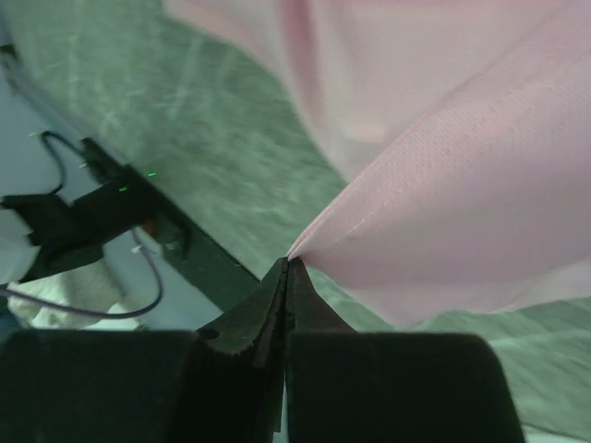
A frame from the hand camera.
Q1. Which is at less depth: the spot at pixel [269, 15] or the spot at pixel [199, 113]?
A1. spot at pixel [269, 15]

Q2. Which sits in front relative to the camera, the spot at pixel [328, 79] or the spot at pixel [206, 238]?
A2. spot at pixel [328, 79]

Q3. For this image, determine the depth of the spot at pixel [232, 197]. Answer in meters. Number only.
A3. 0.337

Q4. Which one is deeper in the image, the spot at pixel [359, 260] or the spot at pixel [155, 177]?
A4. spot at pixel [155, 177]

